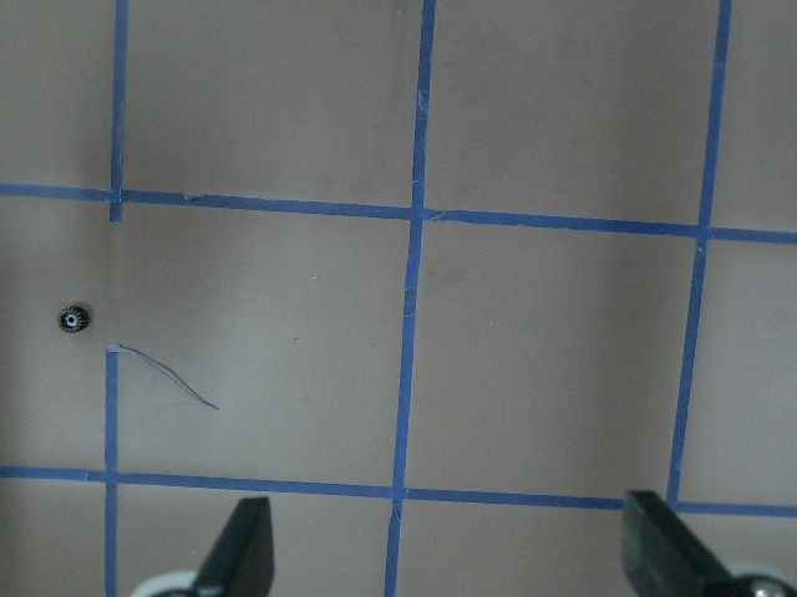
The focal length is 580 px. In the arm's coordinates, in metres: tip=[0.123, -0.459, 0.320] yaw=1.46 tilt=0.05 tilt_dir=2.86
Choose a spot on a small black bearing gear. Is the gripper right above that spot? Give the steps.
Small black bearing gear: pixel (72, 317)
Spot straight below the gripper: (413, 351)
Gap right in the picture ≈ -0.281 m
Gap up in the picture ≈ 0.034 m
Picture right, in the arm's axes = (cos(yaw), sin(yaw)) = (cos(1.46), sin(1.46)) = (0.111, 0.994)
Picture up, in the arm's axes = (-sin(yaw), cos(yaw)) = (-0.994, 0.111)
Move = gap right × picture right + gap up × picture up = -0.281 × (0.111, 0.994) + 0.034 × (-0.994, 0.111) = (-0.065, -0.276) m
Goal = tip + move = (0.123, -0.459) + (-0.065, -0.276) = (0.058, -0.735) m
Length of the move = √((-0.065)² + (-0.276)²) = 0.284 m
Lined up (within 0.02 m)? 0.284 ≥ 0.02, so no
